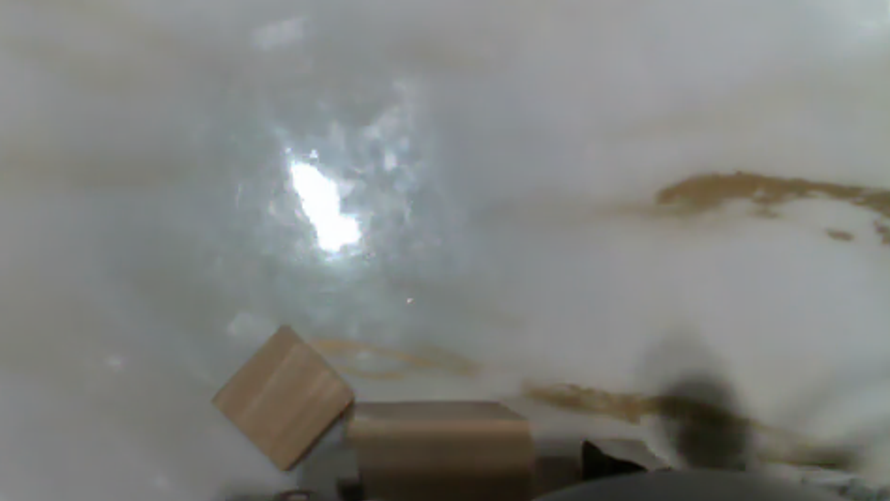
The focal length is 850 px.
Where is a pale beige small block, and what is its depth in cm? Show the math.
Position in the image: (286, 396)
Edges: (248, 436), (322, 359)
Apparent size = √((322 - 248)² + (436 - 359)²) = 107 px
Actual size ≈ 3.0 cm
Distance from the camera = focal length · actual size / apparent size = 850 · 3.0 / 107 = 23.8 cm
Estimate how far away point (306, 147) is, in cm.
27.1
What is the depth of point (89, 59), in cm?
27.2
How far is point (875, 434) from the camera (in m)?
0.27
